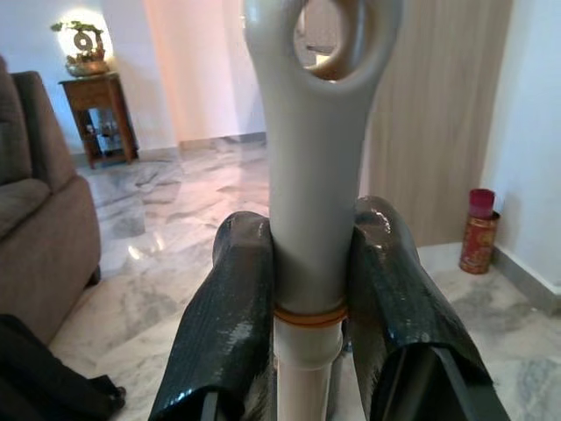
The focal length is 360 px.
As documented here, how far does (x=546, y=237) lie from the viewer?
1044 mm

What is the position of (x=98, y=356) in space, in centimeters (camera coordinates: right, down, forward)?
(-55.2, 43.6, 105.9)

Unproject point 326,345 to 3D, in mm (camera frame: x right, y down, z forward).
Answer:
(12, 38, 100)

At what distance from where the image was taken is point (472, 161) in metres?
1.28

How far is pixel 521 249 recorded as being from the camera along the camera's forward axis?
3.774 ft

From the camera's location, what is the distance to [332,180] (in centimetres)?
7.2

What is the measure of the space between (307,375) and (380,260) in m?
0.06

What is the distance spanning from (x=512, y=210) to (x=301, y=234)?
133.0cm

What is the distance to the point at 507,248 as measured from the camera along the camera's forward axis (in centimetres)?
120.9

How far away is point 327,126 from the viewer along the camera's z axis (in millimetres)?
65

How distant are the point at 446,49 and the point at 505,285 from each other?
2.612 feet

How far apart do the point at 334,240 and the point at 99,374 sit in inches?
45.61

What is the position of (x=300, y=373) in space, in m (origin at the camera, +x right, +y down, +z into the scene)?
(0.005, 0.048, 0.105)

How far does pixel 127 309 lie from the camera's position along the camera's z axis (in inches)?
48.63

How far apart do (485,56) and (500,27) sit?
0.09 m

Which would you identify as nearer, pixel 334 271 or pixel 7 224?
pixel 334 271

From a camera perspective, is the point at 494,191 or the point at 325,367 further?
the point at 494,191

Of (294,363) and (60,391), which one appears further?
(60,391)

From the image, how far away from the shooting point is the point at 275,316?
0.09 meters

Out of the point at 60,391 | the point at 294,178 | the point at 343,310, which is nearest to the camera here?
the point at 294,178

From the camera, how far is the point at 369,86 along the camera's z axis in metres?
0.07

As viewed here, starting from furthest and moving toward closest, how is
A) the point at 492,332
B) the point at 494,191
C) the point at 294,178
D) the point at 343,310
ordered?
1. the point at 494,191
2. the point at 492,332
3. the point at 343,310
4. the point at 294,178

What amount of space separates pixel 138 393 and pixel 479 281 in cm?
112.6
